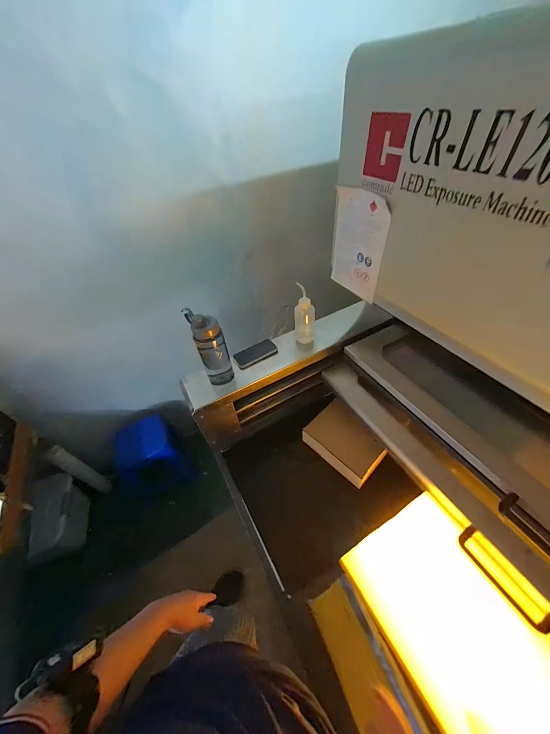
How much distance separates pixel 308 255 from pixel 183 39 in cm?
95.1

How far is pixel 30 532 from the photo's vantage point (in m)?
1.13

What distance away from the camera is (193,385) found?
2.989 feet

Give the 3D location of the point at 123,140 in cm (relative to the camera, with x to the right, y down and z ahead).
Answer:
(-53.4, -79.9, 92.4)

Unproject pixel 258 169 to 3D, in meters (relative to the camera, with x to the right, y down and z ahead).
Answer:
(-0.080, -0.927, 1.233)

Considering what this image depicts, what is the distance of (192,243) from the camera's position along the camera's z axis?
1.37m

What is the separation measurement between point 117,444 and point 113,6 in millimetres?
1732

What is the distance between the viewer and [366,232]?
2.438 feet

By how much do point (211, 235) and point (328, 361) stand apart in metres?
0.93

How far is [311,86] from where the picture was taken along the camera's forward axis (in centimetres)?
106.3

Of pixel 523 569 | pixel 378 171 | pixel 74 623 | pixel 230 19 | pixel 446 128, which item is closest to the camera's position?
pixel 446 128

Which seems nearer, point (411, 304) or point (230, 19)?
point (411, 304)

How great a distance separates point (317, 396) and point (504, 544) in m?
0.69

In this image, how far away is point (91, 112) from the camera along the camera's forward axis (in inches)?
31.70

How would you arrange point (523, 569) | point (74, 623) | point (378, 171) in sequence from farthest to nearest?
1. point (74, 623)
2. point (523, 569)
3. point (378, 171)

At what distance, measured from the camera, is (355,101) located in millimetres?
621

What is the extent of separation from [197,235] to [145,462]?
1243 millimetres

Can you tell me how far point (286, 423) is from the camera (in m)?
1.05

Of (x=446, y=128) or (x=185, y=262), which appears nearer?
(x=446, y=128)

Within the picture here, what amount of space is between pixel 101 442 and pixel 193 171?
4.855 ft

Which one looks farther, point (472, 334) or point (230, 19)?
point (230, 19)

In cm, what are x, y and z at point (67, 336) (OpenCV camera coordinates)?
(-104.2, -15.3, 131.2)

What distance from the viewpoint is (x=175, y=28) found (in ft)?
2.74
